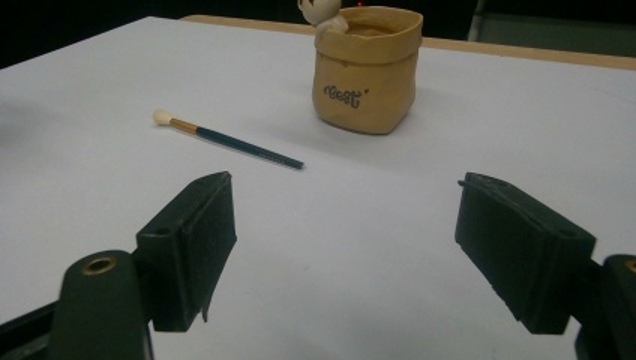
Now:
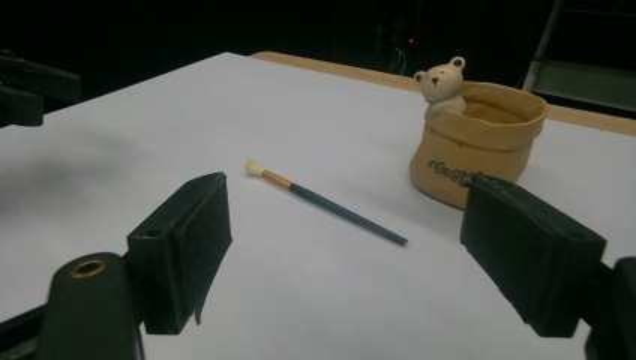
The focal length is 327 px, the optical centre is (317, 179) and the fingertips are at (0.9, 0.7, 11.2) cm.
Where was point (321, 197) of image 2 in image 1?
[225, 136]
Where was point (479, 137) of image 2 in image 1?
[359, 52]
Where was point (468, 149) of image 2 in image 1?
[352, 67]
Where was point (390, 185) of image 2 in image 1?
[296, 120]
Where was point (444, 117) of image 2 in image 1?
[327, 38]
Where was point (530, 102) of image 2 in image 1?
[412, 20]
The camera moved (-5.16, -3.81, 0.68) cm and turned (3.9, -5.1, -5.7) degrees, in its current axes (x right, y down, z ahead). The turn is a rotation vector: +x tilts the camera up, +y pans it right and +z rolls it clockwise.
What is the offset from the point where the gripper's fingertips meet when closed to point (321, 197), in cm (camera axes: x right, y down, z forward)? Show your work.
Match in image 1: (225, 136)
Lens distortion: small
Without the rotation = (225, 136) rotated by (-3.9, 5.1, 5.7) degrees = (260, 152)
Shift in x = 260 - 321 = -61 px
Pixels from centre = 260 - 317 = -57 px
Depth = (focal length * move right - pixels from centre * move ahead) / shift = (327 * (-5.16) - (-57) * 0.68) / (-61) = (-1687.32 - (-38.76)) / (-61) = -1648.56 / (-61) = 27.0 cm
Right of the camera = (x - centre x) * depth / focal length = (321 - 317) * 27.0 / 327 = 0.3 cm
Down from the camera = (y - centre y) * depth / focal length = (197 - 179) * 27.0 / 327 = 1.5 cm
From the fingertips = (right, down, depth) - fingertips = (0.3, 1.5, 27.0) - (0.9, 0.7, 11.2) = (-0.6, 0.8, 15.8) cm
If I closed now, would that point be between the fingertips? no
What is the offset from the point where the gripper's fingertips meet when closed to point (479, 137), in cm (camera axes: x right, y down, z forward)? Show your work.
Match in image 1: (359, 52)
Lens distortion: small
Without the rotation = (359, 52) rotated by (-3.9, 5.1, 5.7) degrees = (399, 81)
Shift in x = 399 - 479 = -80 px
Pixels from centre = 399 - 317 = 82 px
Depth = (focal length * move right - pixels from centre * move ahead) / shift = (327 * (-5.16) - 82 * 0.68) / (-80) = (-1687.32 - 55.76) / (-80) = -1743.08 / (-80) = 21.8 cm
Right of the camera = (x - centre x) * depth / focal length = (479 - 317) * 21.8 / 327 = 10.8 cm
Down from the camera = (y - centre y) * depth / focal length = (137 - 179) * 21.8 / 327 = -2.8 cm
From the fingertips = (right, down, depth) - fingertips = (10.8, -2.8, 21.8) - (0.9, 0.7, 11.2) = (9.9, -3.5, 10.6) cm
If I closed now, would that point be between the fingertips? no
